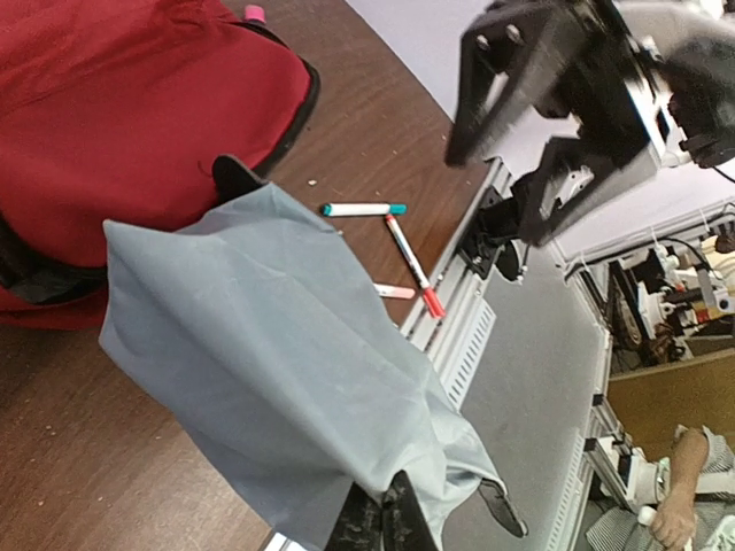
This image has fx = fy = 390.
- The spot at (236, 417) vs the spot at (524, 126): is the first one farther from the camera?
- no
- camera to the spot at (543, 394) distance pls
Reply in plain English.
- The spot at (543, 394) sits about 599 millimetres away.
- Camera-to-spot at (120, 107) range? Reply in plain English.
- It's 214 millimetres away.
